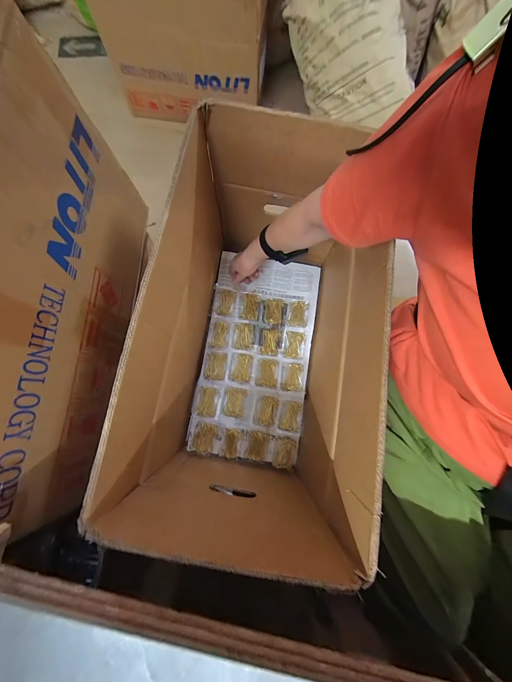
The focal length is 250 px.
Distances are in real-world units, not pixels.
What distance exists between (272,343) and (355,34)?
1.098 metres

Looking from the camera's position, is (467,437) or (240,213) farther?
(240,213)

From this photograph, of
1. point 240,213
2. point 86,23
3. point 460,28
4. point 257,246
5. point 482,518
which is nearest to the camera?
point 482,518

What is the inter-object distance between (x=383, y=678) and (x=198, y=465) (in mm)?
422

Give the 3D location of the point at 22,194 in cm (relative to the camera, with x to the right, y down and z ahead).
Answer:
(-25.9, -16.3, 28.3)

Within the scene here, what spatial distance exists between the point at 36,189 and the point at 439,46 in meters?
1.652

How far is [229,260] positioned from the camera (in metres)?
0.740

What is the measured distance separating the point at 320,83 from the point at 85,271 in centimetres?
122.2

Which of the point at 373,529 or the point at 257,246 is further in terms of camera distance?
the point at 257,246

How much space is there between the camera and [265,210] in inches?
23.32

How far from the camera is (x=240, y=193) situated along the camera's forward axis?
1.836 feet

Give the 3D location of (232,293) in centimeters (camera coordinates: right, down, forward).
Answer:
(-6.5, -13.5, 71.9)

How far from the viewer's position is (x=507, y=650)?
0.410 meters

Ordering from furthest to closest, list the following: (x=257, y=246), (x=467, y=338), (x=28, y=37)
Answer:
(x=257, y=246) → (x=28, y=37) → (x=467, y=338)

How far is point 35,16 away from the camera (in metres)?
1.568

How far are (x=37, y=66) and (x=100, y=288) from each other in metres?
0.258

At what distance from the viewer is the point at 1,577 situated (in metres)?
0.220

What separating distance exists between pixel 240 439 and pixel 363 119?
4.091ft

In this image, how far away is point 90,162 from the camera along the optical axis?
0.395m

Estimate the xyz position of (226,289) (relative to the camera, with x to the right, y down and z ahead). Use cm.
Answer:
(-8.1, -14.4, 71.2)

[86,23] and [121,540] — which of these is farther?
[86,23]

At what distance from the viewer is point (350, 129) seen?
0.405m

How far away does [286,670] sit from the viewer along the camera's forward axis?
0.200 m
